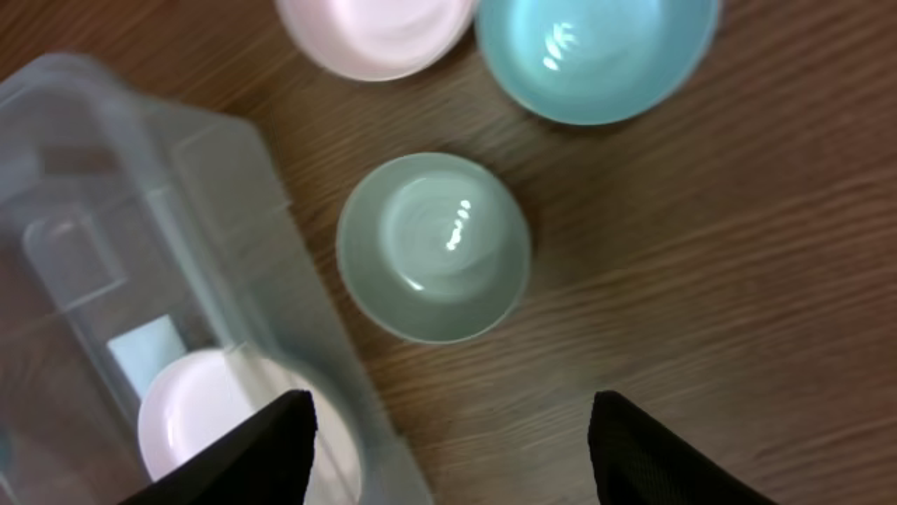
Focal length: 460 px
### Does the blue bowl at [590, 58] appear on the right-hand side relative to the gripper?
yes

### How much up-down offset separates the blue bowl from the TCP's approach line in the tool frame? Spell it out.
sixty-three millimetres up

